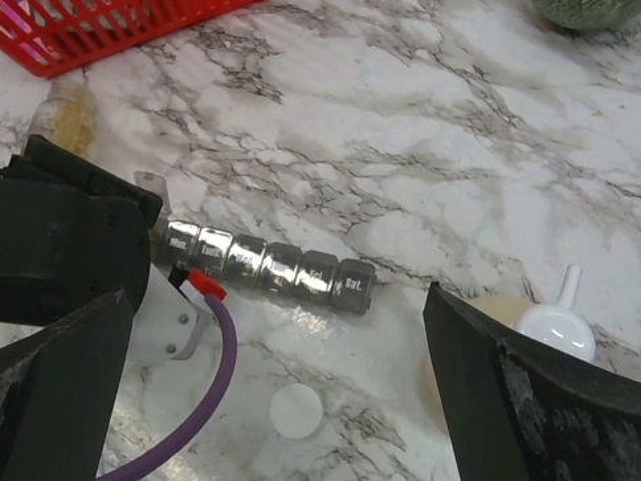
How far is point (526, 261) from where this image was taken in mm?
406

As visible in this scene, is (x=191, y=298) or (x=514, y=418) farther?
(x=191, y=298)

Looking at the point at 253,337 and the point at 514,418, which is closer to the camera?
the point at 514,418

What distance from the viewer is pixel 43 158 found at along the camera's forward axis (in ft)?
1.037

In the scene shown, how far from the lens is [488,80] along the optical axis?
0.464 m

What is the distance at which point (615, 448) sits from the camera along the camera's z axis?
6.2 cm

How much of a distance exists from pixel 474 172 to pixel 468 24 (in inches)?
6.09

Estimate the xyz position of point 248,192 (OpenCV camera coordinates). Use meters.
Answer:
(-0.063, -0.041, 0.447)

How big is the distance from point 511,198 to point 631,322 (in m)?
0.124

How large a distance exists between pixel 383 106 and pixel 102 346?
384mm

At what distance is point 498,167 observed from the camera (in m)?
0.435

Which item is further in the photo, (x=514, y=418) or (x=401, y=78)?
(x=401, y=78)

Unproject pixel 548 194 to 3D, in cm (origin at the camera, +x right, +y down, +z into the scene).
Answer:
(18.3, -3.7, 42.3)

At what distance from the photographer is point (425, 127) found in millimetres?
454

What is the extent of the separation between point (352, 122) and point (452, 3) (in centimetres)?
16.0

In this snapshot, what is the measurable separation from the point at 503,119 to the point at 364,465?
0.988ft

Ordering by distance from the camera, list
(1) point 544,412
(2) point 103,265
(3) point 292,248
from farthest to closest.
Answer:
1. (3) point 292,248
2. (2) point 103,265
3. (1) point 544,412

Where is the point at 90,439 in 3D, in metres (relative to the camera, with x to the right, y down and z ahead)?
(-0.054, 0.046, 0.118)

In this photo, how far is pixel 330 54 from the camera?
1.604 ft

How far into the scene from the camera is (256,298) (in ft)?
1.360

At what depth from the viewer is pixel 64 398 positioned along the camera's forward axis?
10.5 cm

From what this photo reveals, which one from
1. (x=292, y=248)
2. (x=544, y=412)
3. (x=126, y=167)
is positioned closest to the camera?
(x=544, y=412)

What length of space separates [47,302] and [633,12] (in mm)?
460
